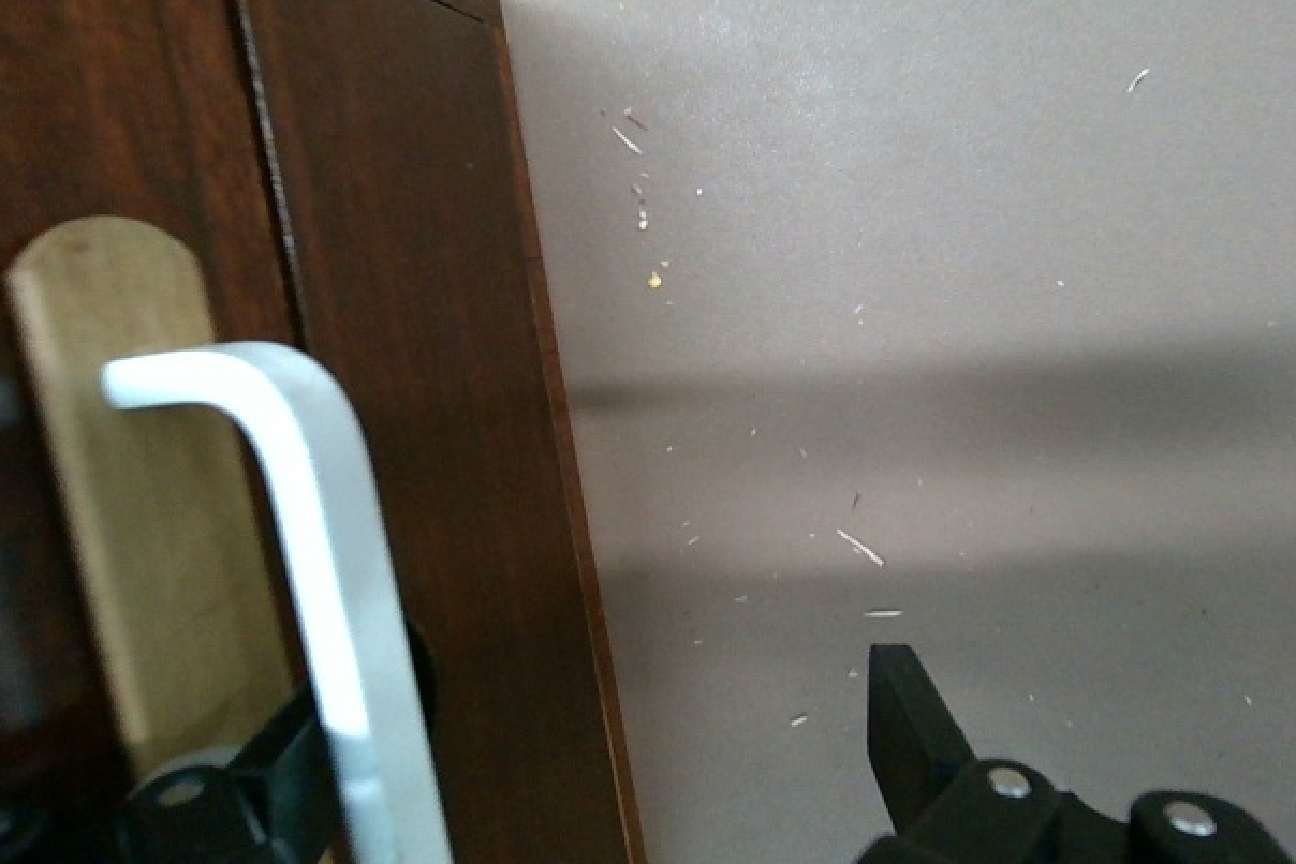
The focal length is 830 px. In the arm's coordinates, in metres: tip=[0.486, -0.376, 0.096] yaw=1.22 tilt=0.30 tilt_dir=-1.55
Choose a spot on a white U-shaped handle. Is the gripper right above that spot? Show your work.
White U-shaped handle: pixel (286, 401)
Where the gripper would land: (735, 491)
Error right in the image ≈ -0.028 m
Error up in the image ≈ 0.066 m
Image right, in the arm's axes = (cos(yaw), sin(yaw)) = (cos(1.22), sin(1.22)) = (0.344, 0.939)
Image up, in the arm's axes = (-sin(yaw), cos(yaw)) = (-0.939, 0.344)
Move = error right × image right + error up × image up = -0.028 × (0.344, 0.939) + 0.066 × (-0.939, 0.344) = (-0.072, -0.004) m
Target = tip + move = (0.486, -0.376) + (-0.072, -0.004) = (0.414, -0.380) m
Distance to move = √((-0.072)² + (-0.004)²) = 0.072 m
Lined up (within 0.02 m)? 0.072 ≥ 0.02, so no
